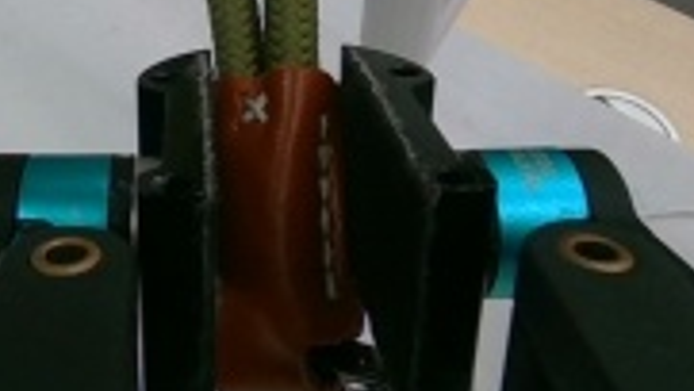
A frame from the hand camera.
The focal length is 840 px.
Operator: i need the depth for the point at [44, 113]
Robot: 34.2 centimeters
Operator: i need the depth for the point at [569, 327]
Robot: 6.7 centimeters
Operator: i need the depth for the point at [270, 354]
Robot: 9.2 centimeters
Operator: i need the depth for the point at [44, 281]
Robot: 6.4 centimeters
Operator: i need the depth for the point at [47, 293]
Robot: 6.3 centimeters
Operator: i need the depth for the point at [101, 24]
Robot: 36.5 centimeters
